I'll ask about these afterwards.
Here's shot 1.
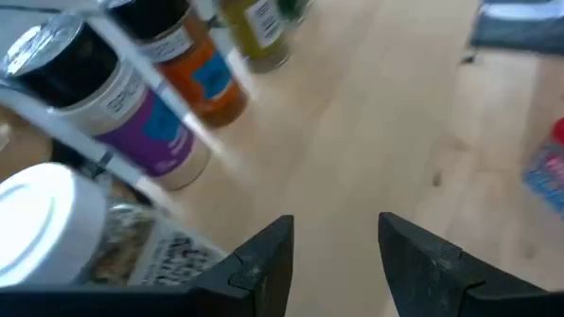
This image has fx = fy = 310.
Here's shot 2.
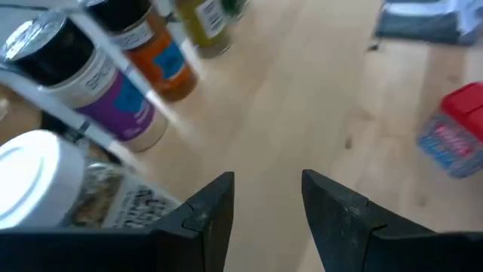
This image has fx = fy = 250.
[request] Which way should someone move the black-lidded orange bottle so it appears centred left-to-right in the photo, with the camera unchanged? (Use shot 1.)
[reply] right
